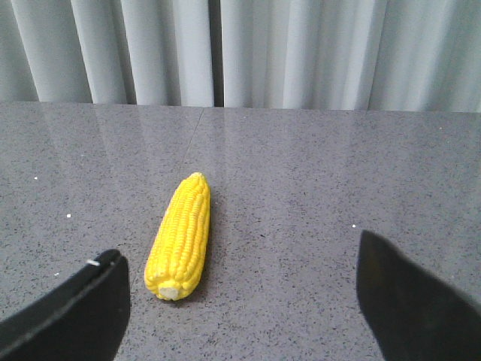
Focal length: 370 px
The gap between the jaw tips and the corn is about 0.239 metres.
